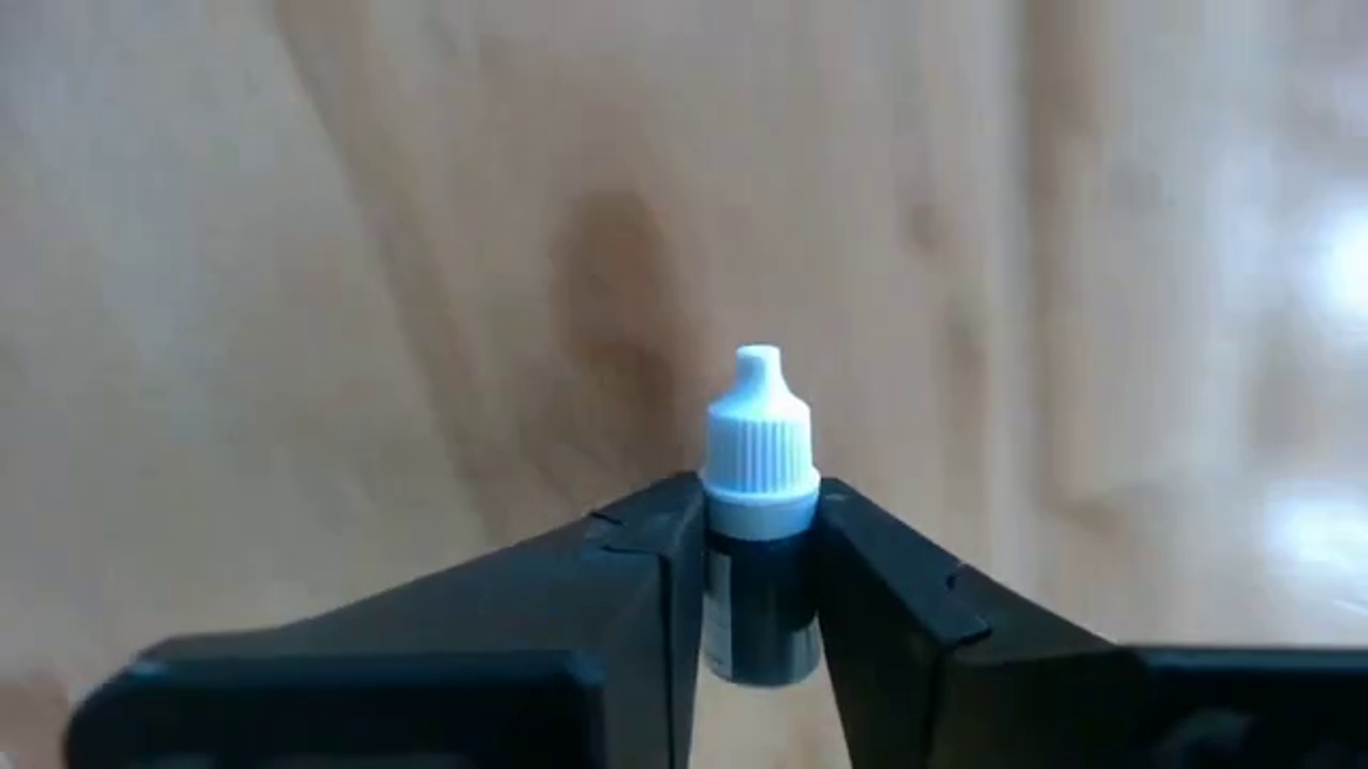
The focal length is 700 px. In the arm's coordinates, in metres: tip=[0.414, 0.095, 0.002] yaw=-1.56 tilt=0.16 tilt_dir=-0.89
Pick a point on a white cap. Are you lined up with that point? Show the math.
White cap: pixel (762, 436)
Spot straight below the gripper: (763, 505)
Gap right in the picture ≈ -0.004 m
Gap up in the picture ≈ 0.017 m
Picture right, in the arm's axes = (cos(yaw), sin(yaw)) = (cos(-1.56), sin(-1.56)) = (0.011, -1.000)
Picture up, in the arm's axes = (-sin(yaw), cos(yaw)) = (1.000, 0.011)
Move = gap right * picture right + gap up * picture up = -0.004 * (0.011, -1.000) + 0.017 * (1.000, 0.011) = (0.017, 0.004) m
Goal = tip + move = (0.414, 0.095) + (0.017, 0.004) = (0.431, 0.099) m
Length of the move = sqrt(0.017^2 + 0.004^2) = 0.017 m
Lined up (within 0.02 m)? 0.017 < 0.02, so yes
